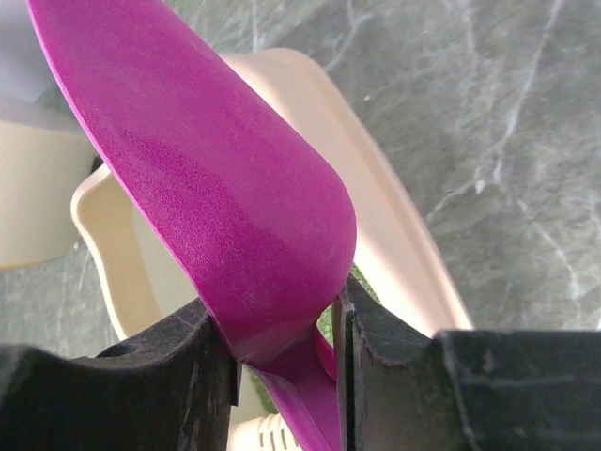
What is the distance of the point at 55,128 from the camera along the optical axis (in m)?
0.47

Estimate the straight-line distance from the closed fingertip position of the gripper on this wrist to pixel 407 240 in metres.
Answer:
0.14

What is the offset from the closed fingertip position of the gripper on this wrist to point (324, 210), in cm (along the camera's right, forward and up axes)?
(0.9, -4.4, 2.2)

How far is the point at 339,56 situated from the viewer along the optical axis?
0.40 m

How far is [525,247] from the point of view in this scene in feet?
1.05

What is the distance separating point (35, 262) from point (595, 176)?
0.59 metres

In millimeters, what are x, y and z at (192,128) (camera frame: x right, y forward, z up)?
(-25, 96, 23)

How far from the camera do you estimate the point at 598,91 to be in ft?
0.96

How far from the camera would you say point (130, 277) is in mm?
384

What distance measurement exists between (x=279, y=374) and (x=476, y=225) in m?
0.27

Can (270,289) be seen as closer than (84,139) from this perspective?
Yes

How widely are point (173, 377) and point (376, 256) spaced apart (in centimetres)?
19.9

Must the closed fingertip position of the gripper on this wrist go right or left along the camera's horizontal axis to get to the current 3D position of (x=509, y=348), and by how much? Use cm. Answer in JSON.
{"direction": "right", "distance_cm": 2.0}

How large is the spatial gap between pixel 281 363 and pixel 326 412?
25 millimetres

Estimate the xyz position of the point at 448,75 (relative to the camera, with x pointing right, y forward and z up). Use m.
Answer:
(0.128, 0.347, 0.130)

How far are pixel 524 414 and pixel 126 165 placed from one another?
0.09 metres

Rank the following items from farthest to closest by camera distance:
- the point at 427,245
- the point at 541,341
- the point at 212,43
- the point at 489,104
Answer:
the point at 212,43
the point at 489,104
the point at 427,245
the point at 541,341

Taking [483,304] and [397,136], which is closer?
[483,304]

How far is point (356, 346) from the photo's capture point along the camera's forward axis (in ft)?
0.28

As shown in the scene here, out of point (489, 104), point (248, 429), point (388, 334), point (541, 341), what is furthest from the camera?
point (248, 429)

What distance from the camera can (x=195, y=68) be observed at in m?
0.10

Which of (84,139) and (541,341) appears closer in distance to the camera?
(541,341)

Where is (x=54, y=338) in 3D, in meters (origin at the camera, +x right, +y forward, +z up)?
(-0.408, 0.682, -0.188)

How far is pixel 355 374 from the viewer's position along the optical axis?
0.285 feet

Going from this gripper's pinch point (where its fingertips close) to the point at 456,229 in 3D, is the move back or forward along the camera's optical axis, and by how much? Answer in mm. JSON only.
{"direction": "forward", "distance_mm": 197}

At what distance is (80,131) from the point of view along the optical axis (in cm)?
50.1

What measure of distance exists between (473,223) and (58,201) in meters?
0.48
